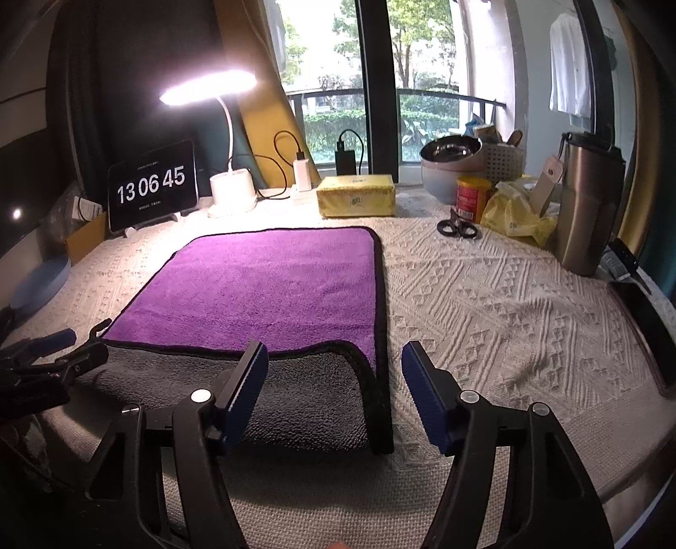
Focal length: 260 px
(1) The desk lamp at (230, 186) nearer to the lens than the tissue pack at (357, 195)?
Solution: No.
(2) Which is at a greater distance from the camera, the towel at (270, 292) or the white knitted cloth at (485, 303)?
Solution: The towel, I'd say.
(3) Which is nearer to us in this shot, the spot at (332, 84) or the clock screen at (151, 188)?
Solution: The clock screen at (151, 188), by the look of it.
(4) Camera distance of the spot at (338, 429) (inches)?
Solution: That's 4.5 in.
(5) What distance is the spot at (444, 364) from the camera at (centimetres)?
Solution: Somewhere near 16.5 cm.
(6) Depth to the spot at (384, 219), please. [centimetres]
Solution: 38.7 cm, roughly.
